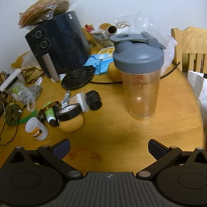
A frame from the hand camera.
(1) Of the surface at (117, 47) and the surface at (114, 9), which is a longer way from the camera?
Solution: surface at (114, 9)
(2) Depth comparison between the shaker cup located at (140, 74) and the surface at (35, 49): which is farther?
Solution: surface at (35, 49)
(3) is the surface at (130, 79) closer than 0.4 m to the camera
Solution: Yes
(4) Checking: how far is the surface at (153, 160) from my camera right now? In m, please.
Solution: 0.220
(5) Find the depth of the surface at (93, 72). In m, please.
Solution: 0.463
(6) The surface at (94, 140): less than 0.19 m from camera?
Solution: No
